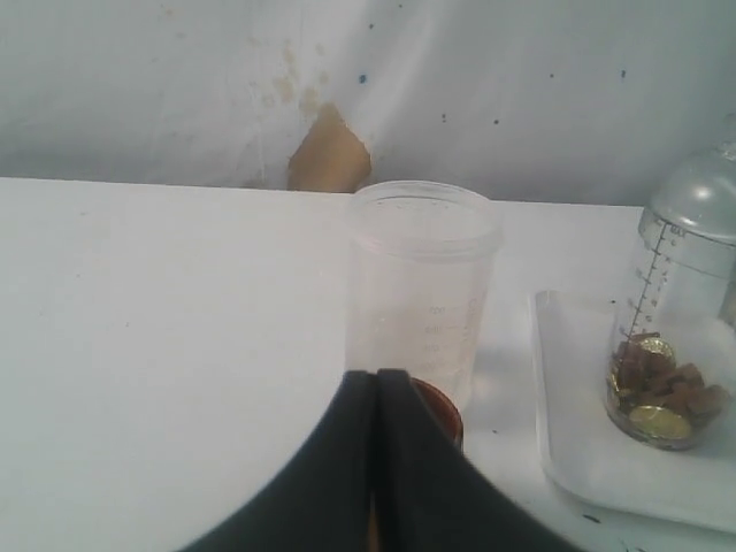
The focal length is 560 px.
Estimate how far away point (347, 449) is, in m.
0.084
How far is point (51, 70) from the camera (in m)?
0.736
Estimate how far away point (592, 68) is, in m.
0.760
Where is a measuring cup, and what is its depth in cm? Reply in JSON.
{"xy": [426, 238], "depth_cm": 34.0}
